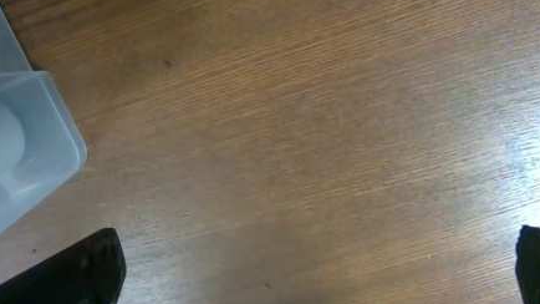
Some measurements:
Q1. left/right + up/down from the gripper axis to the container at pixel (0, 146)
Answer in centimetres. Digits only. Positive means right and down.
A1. (-19.3, 5.5)

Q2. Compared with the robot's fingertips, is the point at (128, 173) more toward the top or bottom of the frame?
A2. top

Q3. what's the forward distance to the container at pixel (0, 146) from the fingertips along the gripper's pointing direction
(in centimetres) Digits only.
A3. 14.1

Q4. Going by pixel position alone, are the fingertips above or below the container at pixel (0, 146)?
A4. below

